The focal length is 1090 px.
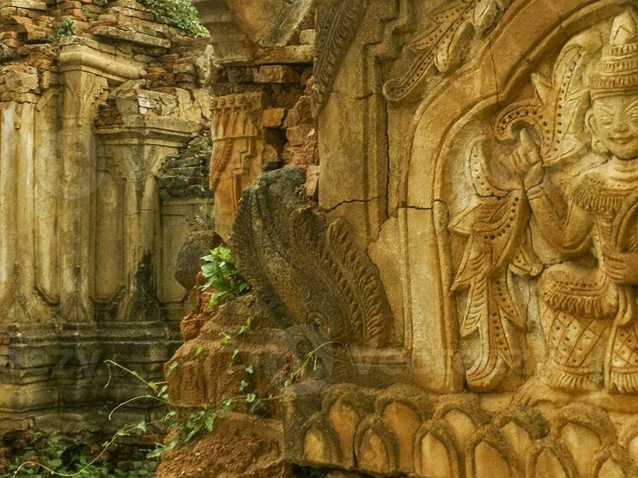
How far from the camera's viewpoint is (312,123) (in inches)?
216

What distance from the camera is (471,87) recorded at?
411cm

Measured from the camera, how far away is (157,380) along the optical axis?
11458 millimetres

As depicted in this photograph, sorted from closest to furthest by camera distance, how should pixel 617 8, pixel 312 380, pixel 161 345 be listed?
pixel 617 8 < pixel 312 380 < pixel 161 345

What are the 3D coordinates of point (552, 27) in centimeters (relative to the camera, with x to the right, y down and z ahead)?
(84, -76, 388)

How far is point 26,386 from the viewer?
10965 mm

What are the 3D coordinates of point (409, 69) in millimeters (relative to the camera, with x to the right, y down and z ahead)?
(359, -673, 4305)

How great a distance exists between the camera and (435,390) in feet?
13.9

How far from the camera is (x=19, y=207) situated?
11.0 metres

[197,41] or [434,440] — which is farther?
[197,41]

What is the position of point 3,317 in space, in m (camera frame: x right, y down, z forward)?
(-3.15, 0.78, 11.06)

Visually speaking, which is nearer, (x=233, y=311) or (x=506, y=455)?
(x=506, y=455)

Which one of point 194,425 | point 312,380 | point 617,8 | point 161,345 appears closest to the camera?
point 617,8

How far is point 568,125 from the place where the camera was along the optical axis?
3.84 meters

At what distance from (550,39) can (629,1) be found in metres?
0.33

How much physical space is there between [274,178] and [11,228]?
6900mm

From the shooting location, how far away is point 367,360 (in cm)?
441

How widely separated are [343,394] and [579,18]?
1.73 meters

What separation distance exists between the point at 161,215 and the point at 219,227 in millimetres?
4996

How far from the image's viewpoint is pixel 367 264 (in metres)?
4.40

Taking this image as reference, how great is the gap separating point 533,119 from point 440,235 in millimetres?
571

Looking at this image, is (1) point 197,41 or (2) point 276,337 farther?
(1) point 197,41

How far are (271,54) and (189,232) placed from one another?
18.2 feet
